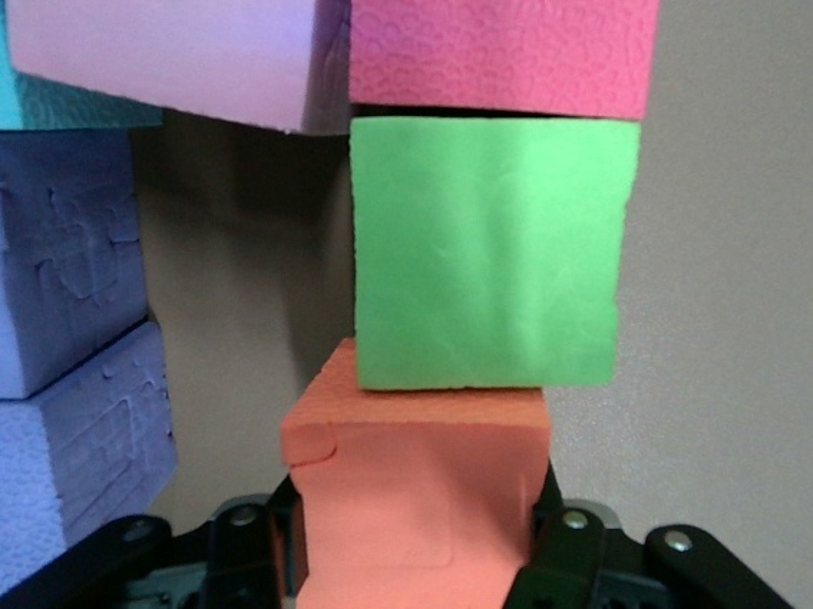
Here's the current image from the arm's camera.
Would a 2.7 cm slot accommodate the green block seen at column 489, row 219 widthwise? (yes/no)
no
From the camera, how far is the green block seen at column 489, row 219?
11.6 cm
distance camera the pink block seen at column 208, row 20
10.6 cm
